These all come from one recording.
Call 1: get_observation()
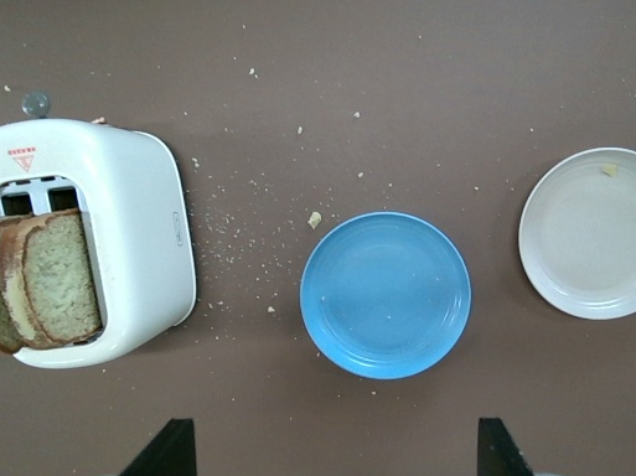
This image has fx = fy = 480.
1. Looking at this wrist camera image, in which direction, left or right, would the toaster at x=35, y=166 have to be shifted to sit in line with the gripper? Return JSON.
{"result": "right"}
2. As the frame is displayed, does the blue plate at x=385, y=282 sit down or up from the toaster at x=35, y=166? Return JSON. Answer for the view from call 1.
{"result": "down"}
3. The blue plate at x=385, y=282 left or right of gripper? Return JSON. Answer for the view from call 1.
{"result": "right"}
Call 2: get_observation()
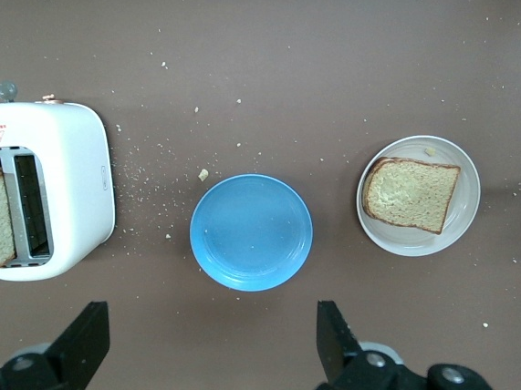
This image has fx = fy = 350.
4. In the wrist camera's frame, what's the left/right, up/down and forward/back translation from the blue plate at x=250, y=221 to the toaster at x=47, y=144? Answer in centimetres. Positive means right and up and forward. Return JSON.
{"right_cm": -24.4, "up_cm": 11.3, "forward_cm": -17.2}
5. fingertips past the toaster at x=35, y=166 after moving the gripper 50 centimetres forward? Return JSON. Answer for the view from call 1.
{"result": true}
